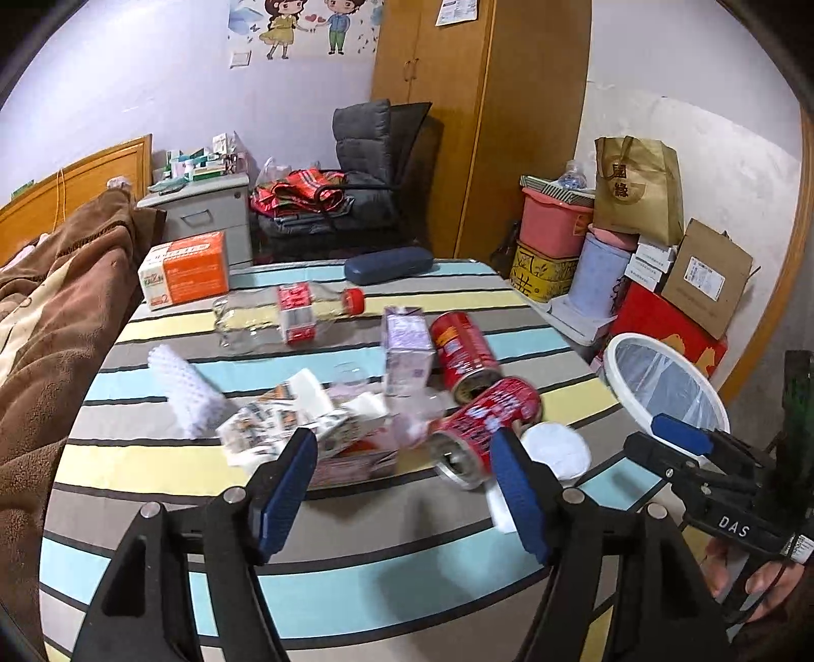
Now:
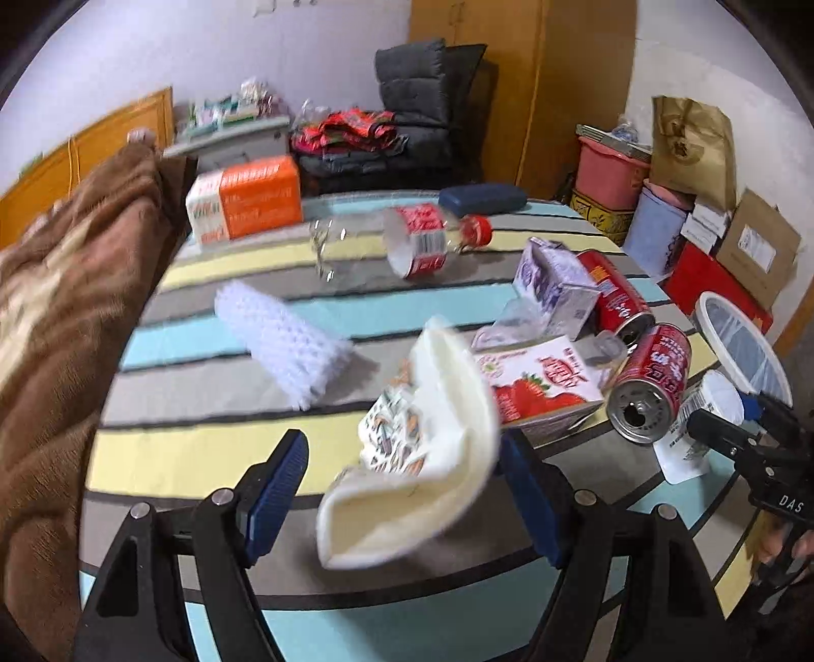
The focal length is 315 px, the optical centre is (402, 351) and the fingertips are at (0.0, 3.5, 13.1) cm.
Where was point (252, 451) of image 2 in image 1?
[160, 466]
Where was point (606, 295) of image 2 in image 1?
[450, 354]
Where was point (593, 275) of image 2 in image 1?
[444, 336]
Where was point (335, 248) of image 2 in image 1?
[236, 320]
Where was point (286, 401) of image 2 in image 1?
[182, 433]
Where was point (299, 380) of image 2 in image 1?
[188, 420]
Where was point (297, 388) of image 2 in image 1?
[187, 425]
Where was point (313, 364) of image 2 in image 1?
[195, 409]
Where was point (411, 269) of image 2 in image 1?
[288, 338]
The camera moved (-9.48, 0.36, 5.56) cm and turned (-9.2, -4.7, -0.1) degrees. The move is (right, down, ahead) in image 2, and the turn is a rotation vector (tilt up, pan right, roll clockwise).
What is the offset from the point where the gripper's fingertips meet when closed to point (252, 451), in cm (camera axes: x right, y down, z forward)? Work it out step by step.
Match in image 1: (160, 466)
Lens distortion: too large to triangulate
Estimated depth ≈ 14.9 cm
Right of the camera ≈ -8.1 cm
Down from the camera ≈ 5.4 cm
From the fingertips = (right, down, depth) - fingertips = (-8.1, 5.4, 14.9) - (0.0, 3.5, 13.1) = (-8.1, 1.9, 1.8) cm
Would the fingertips close on that exact spot? no
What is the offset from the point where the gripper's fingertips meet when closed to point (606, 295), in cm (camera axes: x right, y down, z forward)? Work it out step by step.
Match in image 1: (450, 354)
Lens distortion: too large to triangulate
Estimated depth ≈ 20.3 cm
Right of the camera ≈ 15.8 cm
Down from the camera ≈ -4.4 cm
From the fingertips = (right, down, depth) - fingertips = (15.8, -4.4, 20.3) - (0.0, 3.5, 13.1) = (15.8, -7.9, 7.2) cm
Would the fingertips close on that exact spot? no
